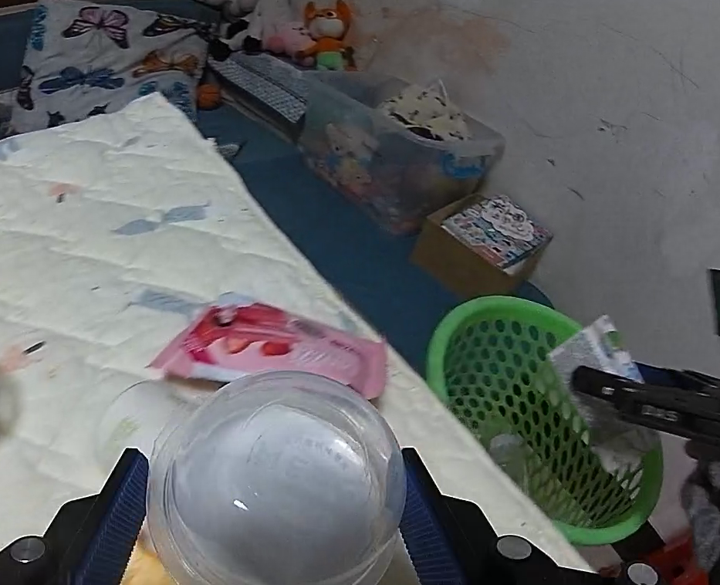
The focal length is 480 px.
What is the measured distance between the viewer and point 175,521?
0.343 ft

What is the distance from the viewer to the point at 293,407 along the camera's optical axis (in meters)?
0.132

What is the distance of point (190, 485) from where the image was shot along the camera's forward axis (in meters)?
0.110

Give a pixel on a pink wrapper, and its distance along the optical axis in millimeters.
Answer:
(273, 349), 248 millimeters

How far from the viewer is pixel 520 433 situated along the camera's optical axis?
1.862 ft

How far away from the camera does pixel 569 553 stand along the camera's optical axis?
24.8 centimetres

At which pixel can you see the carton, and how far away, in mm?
(594,353), 324 mm

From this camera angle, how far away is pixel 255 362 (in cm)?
24.1

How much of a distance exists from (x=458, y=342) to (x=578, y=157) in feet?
2.321

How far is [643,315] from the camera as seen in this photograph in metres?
0.905

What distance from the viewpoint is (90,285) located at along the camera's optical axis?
298 mm

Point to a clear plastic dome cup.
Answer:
(273,500)

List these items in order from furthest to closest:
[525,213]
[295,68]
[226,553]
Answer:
1. [295,68]
2. [525,213]
3. [226,553]

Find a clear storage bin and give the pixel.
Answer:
(391, 142)

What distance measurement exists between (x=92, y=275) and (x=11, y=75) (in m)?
1.323

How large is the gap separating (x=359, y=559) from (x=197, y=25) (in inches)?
65.88

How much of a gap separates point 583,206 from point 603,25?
1.335ft

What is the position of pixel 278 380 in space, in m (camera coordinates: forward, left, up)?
(0.139, 0.024, -0.026)

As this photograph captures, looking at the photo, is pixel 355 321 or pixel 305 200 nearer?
pixel 355 321

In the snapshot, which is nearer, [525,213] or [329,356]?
[329,356]

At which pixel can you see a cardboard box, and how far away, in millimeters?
(485, 244), 986 millimeters

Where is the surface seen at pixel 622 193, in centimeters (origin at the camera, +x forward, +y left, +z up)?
(88.7, -56.5, 21.7)
